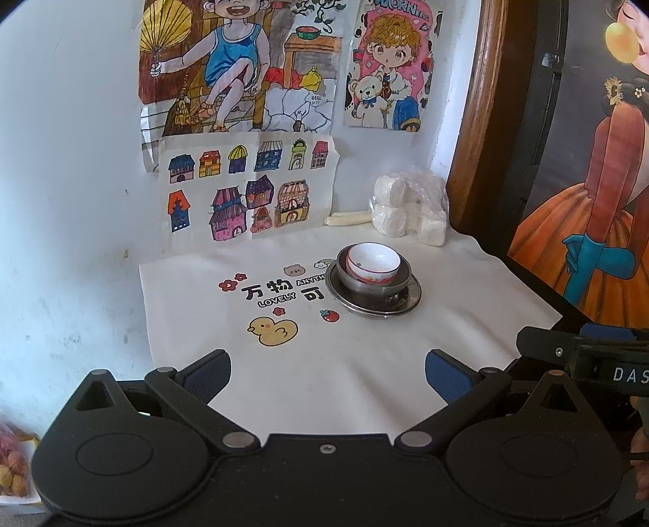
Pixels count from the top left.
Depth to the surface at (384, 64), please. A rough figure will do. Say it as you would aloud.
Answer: Five hundred forty-nine millimetres
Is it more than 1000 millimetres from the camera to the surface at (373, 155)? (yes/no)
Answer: No
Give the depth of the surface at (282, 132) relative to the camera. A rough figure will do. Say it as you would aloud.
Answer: Five hundred thirty-nine millimetres
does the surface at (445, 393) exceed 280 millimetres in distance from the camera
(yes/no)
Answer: No
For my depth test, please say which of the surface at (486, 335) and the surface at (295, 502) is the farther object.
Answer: The surface at (486, 335)
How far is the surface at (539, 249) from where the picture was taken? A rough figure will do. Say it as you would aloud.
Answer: Eight hundred fourteen millimetres
